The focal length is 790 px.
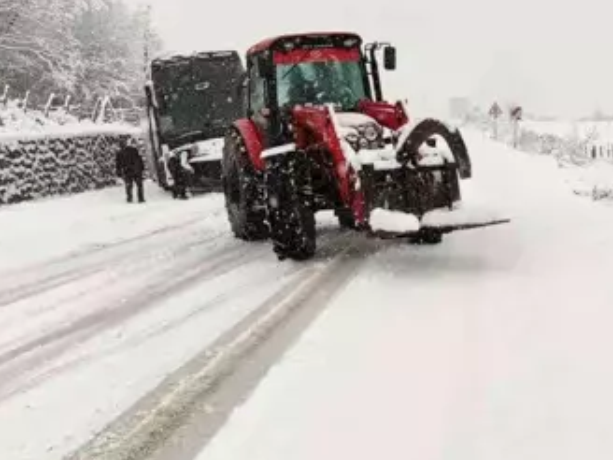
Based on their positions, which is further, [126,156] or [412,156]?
[126,156]

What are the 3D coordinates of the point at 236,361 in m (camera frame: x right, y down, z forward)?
(-0.41, 0.76, 4.63)

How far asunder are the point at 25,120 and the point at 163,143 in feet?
13.5

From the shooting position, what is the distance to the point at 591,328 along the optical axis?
4985 millimetres

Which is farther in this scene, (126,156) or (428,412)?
(126,156)

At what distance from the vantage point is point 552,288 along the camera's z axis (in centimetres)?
625

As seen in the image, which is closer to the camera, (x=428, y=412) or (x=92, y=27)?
(x=428, y=412)

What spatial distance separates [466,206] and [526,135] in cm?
2818

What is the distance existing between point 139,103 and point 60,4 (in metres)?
6.07

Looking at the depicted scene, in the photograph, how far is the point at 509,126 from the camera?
39.1 m

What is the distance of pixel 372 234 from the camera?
735 centimetres

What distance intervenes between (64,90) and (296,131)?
872 inches

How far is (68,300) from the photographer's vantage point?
6720 mm

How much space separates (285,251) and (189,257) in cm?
131

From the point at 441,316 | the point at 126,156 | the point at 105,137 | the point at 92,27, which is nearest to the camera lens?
the point at 441,316

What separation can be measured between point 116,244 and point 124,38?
23546 millimetres

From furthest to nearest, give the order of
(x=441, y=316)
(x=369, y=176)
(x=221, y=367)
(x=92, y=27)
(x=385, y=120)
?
1. (x=92, y=27)
2. (x=385, y=120)
3. (x=369, y=176)
4. (x=441, y=316)
5. (x=221, y=367)

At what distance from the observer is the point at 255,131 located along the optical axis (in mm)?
9350

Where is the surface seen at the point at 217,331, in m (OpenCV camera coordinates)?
(-0.60, 0.68, 5.38)

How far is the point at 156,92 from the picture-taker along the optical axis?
59.7ft

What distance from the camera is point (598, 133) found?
3244cm

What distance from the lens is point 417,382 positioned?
13.4 feet

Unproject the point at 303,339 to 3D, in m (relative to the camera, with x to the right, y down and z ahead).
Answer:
(-0.02, 0.69, 5.06)
